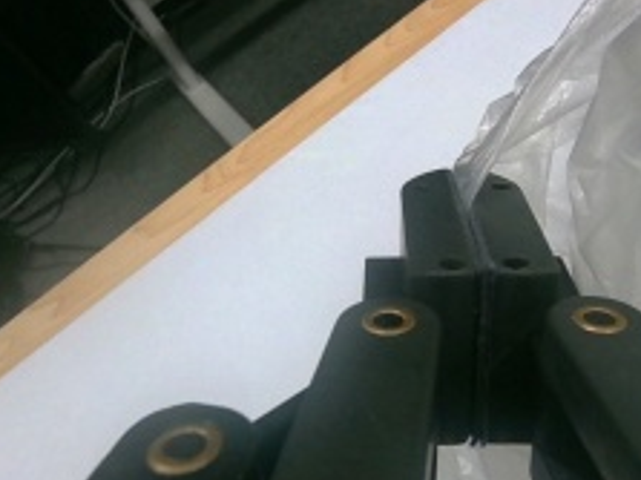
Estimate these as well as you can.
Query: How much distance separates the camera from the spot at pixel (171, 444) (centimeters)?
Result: Roughly 6.5 centimeters from the viewpoint.
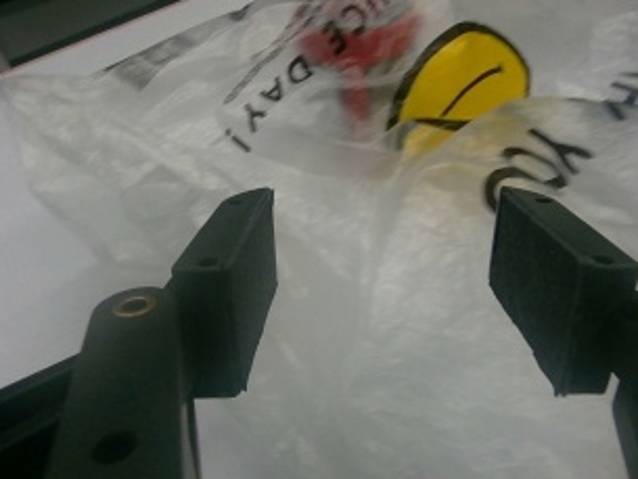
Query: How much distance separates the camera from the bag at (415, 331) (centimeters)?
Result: Roughly 18.2 centimeters from the viewpoint.
